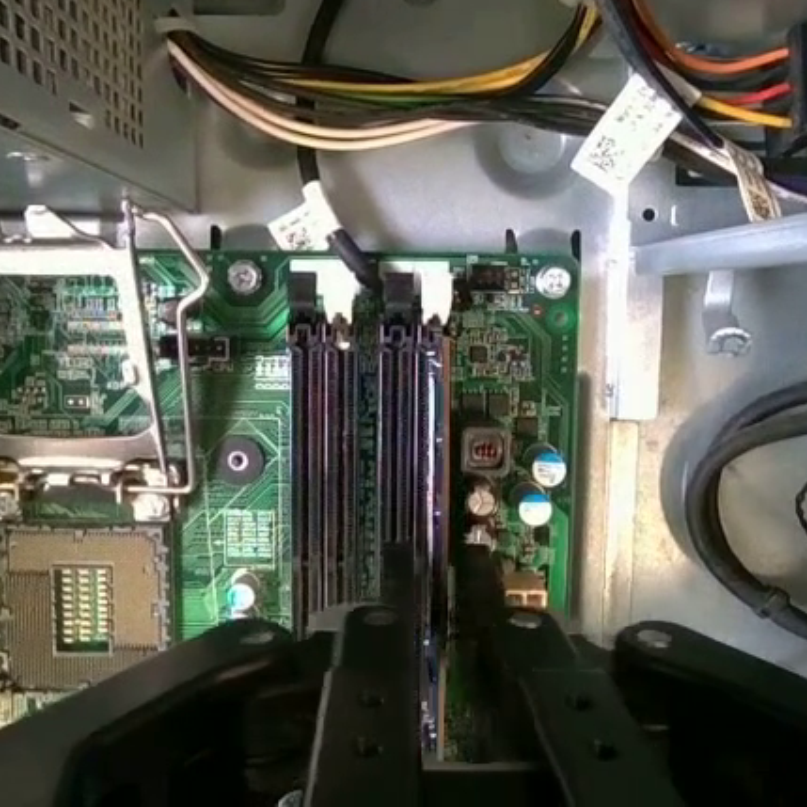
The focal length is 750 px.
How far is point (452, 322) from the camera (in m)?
0.172
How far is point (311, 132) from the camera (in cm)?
16.7
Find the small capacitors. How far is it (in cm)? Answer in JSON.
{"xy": [537, 512], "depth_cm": 17.1}
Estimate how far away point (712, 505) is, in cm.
19.0
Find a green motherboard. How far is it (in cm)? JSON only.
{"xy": [234, 394], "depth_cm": 17.6}
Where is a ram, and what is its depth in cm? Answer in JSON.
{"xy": [435, 469], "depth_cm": 16.4}
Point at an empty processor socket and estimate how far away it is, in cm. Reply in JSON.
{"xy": [83, 599], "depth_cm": 17.9}
